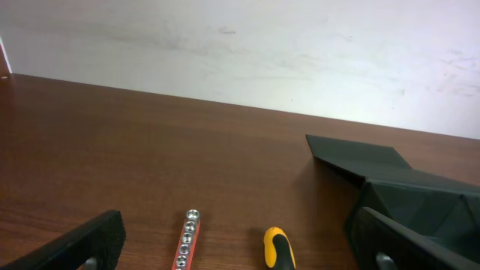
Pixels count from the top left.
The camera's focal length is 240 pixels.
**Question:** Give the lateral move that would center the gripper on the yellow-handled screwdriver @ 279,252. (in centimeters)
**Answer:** 3.9cm right, roughly.

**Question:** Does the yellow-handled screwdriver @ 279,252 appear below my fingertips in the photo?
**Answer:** Yes.

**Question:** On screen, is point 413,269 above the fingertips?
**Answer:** No.

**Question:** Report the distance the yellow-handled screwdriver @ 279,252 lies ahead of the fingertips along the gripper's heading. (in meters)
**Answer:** Around 0.096m to go.

